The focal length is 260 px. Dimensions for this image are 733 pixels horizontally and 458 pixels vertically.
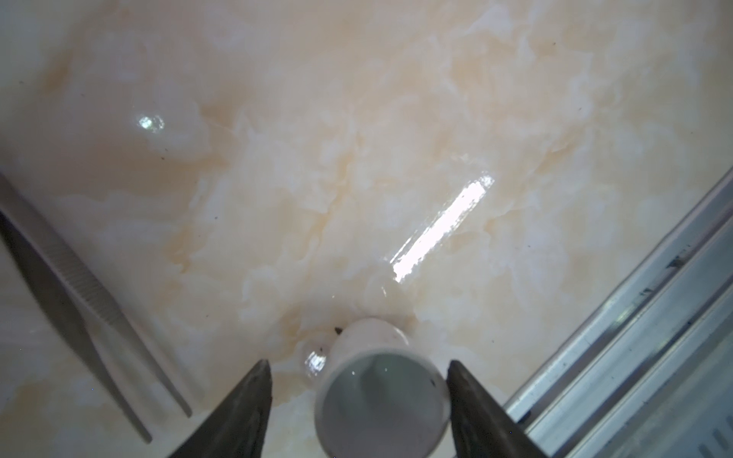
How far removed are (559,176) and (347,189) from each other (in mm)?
101

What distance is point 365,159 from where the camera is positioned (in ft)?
0.363

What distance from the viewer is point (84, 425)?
110 mm

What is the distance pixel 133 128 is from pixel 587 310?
0.221 meters

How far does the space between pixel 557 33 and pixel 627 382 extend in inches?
6.72

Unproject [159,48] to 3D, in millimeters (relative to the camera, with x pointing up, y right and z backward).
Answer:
(64, -76, -98)

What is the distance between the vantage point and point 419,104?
11.1cm

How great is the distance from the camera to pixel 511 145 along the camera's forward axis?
0.385 feet

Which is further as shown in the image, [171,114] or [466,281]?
[466,281]

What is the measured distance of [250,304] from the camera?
0.112 meters

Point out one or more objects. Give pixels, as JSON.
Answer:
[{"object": "cup", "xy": [381, 412]}]

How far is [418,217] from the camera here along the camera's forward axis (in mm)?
116

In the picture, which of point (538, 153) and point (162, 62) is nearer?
point (162, 62)

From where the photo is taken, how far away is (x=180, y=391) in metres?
0.112

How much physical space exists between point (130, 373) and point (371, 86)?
153 mm

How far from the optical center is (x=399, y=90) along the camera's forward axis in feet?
0.359

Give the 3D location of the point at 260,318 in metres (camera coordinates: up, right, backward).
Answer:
(-0.037, -0.042, -0.113)
